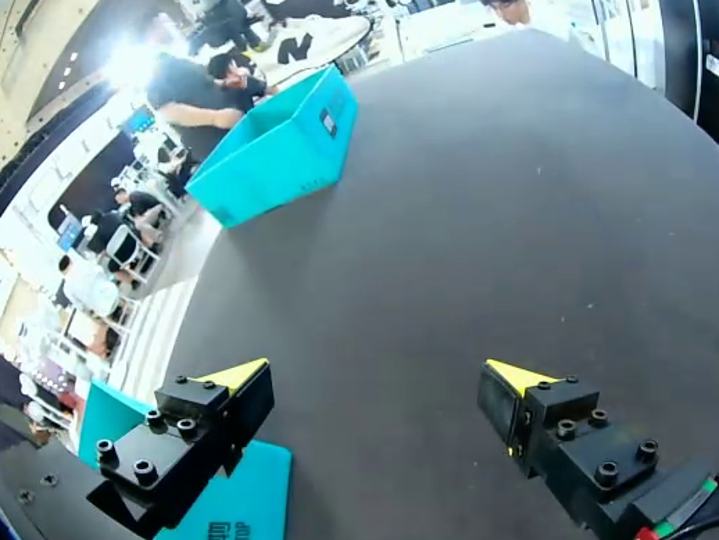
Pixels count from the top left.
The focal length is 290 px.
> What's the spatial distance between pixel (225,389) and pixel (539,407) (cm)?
9.0 cm
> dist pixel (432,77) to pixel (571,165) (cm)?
50.5 cm
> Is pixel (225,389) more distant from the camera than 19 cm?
No
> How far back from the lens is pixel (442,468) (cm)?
18.2 cm
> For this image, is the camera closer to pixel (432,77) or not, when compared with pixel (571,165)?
No
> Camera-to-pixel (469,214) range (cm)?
31.2 cm
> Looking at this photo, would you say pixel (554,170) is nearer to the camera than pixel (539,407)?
No
